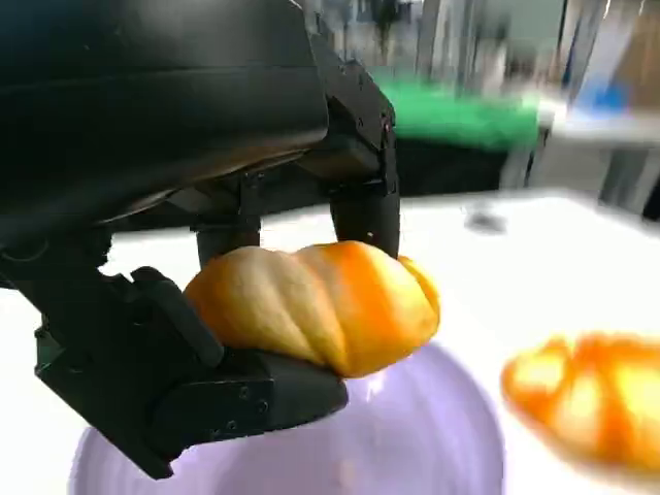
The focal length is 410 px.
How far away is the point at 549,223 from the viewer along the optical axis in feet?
1.726

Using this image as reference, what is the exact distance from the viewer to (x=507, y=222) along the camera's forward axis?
52.3 centimetres

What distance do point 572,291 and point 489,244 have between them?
0.106 meters

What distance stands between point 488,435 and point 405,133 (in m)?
0.608

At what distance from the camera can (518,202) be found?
59.5 cm

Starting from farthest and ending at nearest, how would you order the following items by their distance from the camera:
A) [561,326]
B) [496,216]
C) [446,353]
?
[496,216] > [561,326] > [446,353]

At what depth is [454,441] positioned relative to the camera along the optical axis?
21.5 centimetres

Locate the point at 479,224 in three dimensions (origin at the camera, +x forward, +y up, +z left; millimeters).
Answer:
(511, 31, -181)

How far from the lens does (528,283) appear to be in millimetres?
383

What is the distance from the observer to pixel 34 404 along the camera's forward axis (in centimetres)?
23.0

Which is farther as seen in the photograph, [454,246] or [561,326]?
[454,246]

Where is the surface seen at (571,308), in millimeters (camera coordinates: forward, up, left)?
(347, -52, -203)

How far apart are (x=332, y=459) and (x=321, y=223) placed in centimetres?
32.1

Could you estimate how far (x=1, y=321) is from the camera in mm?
298

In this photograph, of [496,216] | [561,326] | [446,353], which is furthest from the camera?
[496,216]

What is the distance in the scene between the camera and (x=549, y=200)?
0.612 m

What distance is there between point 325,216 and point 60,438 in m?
0.361

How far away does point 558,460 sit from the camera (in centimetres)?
21.0

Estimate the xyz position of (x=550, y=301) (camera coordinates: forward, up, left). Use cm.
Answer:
(35.6, -4.7, -18.9)

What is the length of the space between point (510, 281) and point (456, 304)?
7.8 centimetres

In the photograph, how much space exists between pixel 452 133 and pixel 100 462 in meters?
0.707

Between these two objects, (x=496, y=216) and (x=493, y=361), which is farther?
(x=496, y=216)

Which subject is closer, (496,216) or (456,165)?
(496,216)
